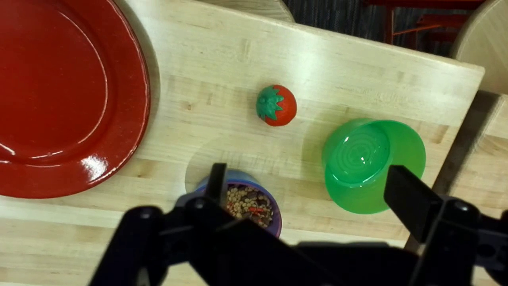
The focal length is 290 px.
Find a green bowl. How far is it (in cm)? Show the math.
Location: (371, 144)
Opposite edges: (322, 166), (424, 166)
Size in pixels = 424 - 322 = 102 px
Real size: about 12.2 cm
Depth = focal length * real size / size in pixels = 290 * 12.2 / 102 = 34.7 cm
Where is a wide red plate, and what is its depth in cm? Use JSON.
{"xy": [74, 92], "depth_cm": 30.9}
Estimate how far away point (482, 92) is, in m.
0.385
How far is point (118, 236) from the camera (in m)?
0.093
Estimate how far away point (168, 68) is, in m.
0.312
